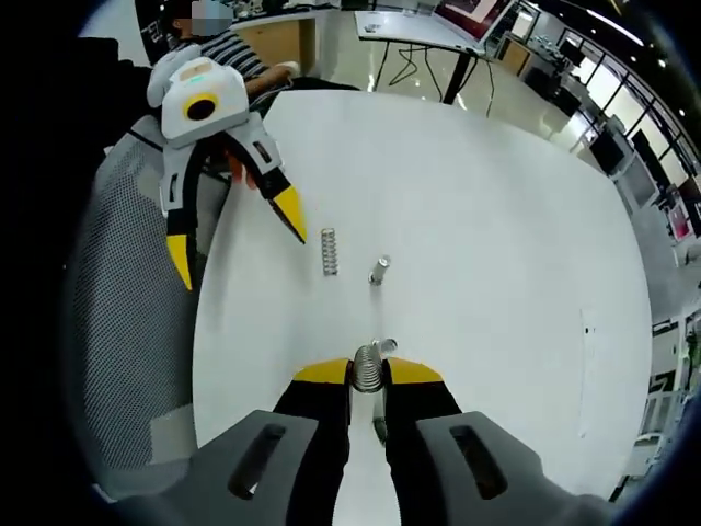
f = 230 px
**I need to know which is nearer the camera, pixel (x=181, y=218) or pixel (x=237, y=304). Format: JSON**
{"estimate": "pixel (x=181, y=218)"}

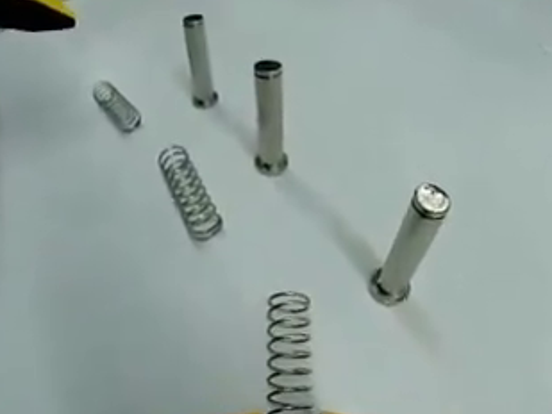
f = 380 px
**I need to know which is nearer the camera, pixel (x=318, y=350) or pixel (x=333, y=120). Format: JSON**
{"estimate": "pixel (x=318, y=350)"}

